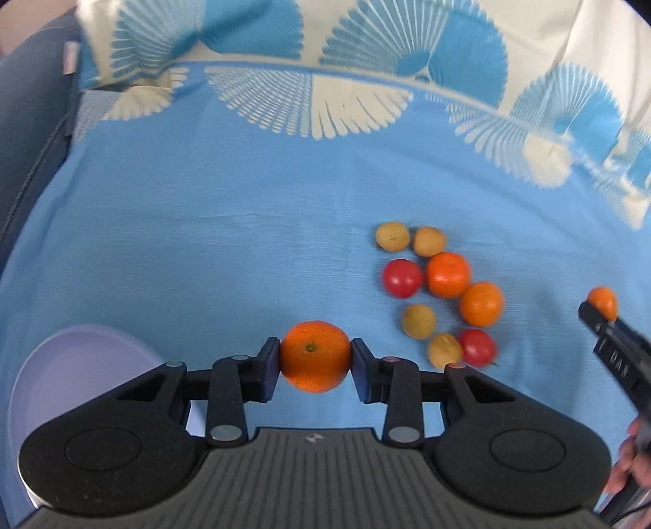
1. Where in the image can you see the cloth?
(x=244, y=244)
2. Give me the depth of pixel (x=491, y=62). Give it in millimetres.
290
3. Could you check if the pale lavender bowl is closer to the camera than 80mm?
no
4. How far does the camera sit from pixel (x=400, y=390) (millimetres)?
79
